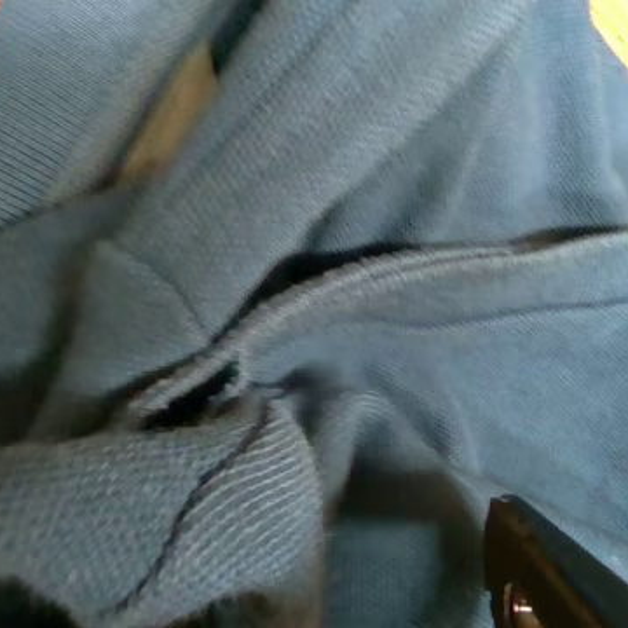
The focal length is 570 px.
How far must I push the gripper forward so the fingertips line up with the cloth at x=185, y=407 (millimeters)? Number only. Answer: 6
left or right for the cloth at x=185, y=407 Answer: left
